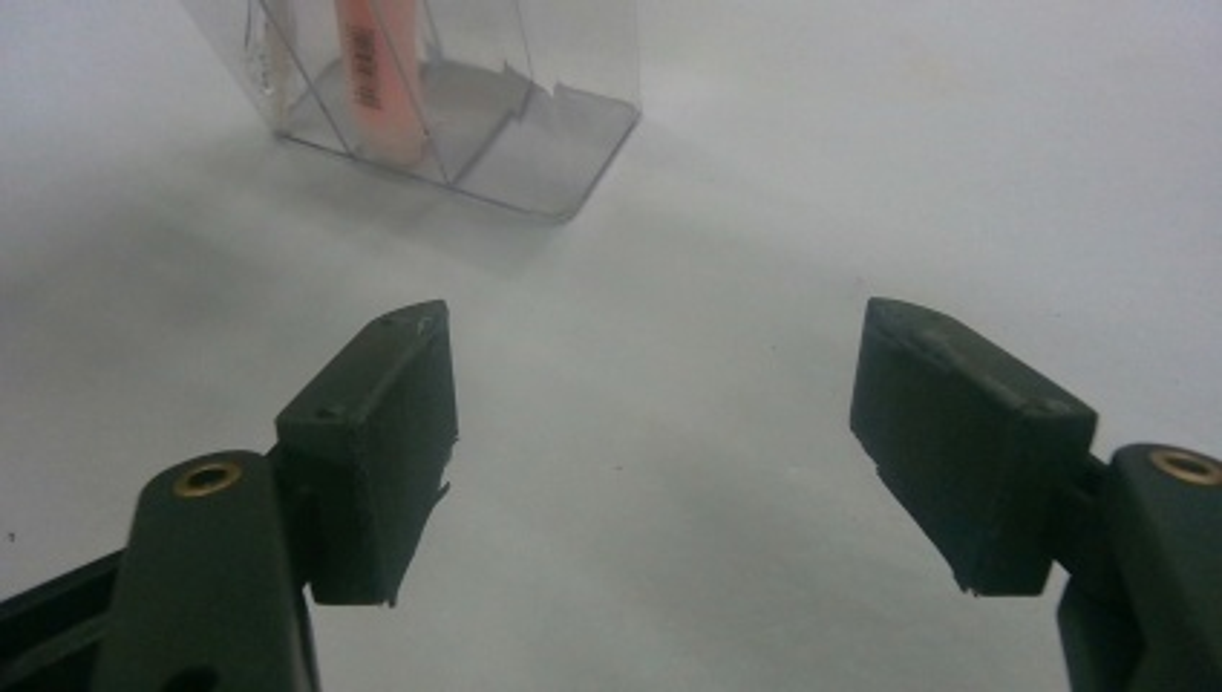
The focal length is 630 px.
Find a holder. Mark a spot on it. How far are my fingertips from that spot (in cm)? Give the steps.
Where the fingertips would meet: pixel (659, 382), depth ≈ 11.2 cm
Holder: pixel (474, 93), depth ≈ 16.1 cm
Ahead = object depth - fingertip depth = 16.1 - 11.2 = 4.9 cm
Right of the fingertips ≈ -4.4 cm
Down from the fingertips ≈ -7.1 cm
Total distance = sqrt(ahead^2 + right^2 + down^2) = sqrt(4.9^2 + (-4.4)^2 + (-7.1)^2) = 9.7 cm
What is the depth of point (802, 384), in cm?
15.7
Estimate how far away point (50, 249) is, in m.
0.206
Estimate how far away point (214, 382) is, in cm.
17.3
